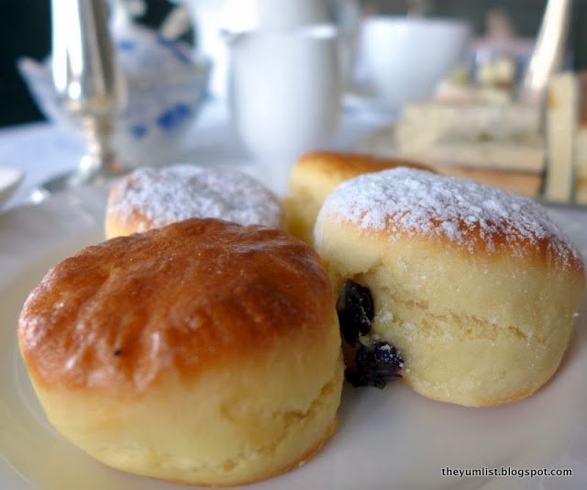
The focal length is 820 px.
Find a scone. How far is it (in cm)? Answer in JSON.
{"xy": [449, 285], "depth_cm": 15.7}
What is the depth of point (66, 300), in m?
0.144
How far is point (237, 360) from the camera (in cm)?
13.6
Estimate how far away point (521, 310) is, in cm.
15.7
